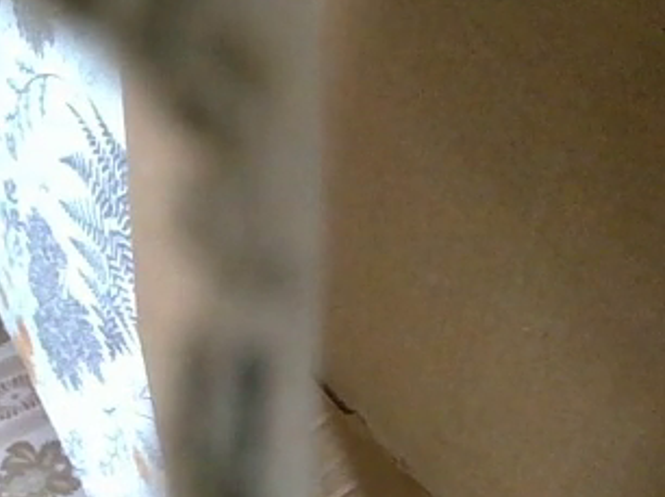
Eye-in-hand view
Q1. Could you check which is nearer to the camera, the surface at (103,391) or the surface at (477,14)?
A1. The surface at (477,14).

Q2. The surface at (477,14) is how far from the surface at (355,400)?
A2. 119 millimetres.

Q3. How much distance separates the camera from the surface at (568,352)?
A3. 170 millimetres.

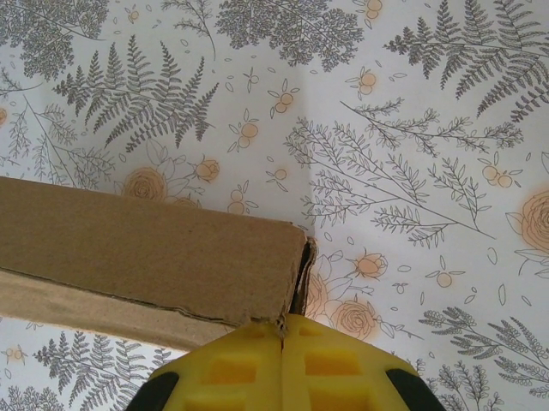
Q4. Could you check which is nearer to the camera, the surface at (373,328) or the surface at (181,100)?
A4. The surface at (373,328).

Q5. The surface at (198,247) is how far from the surface at (181,100)?
A5. 208 millimetres.

Q6. How much distance separates the camera from the surface at (269,56)?
A6. 263 millimetres.

